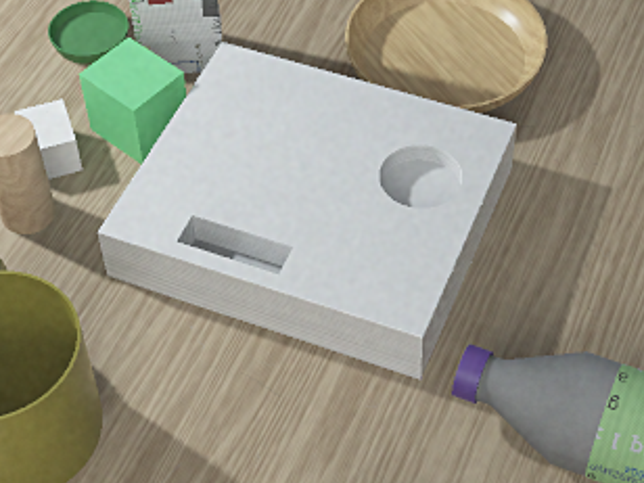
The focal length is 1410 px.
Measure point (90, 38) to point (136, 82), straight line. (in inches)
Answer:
5 inches.
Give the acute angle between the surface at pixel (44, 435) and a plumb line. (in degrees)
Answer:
0 degrees.
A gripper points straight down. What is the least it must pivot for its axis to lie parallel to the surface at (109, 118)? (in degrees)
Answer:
0 degrees.
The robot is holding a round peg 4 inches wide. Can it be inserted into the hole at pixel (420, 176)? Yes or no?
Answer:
No.
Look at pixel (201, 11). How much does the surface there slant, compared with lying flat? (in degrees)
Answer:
90 degrees.
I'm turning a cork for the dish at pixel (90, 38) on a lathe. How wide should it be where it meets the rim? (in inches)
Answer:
2 inches.
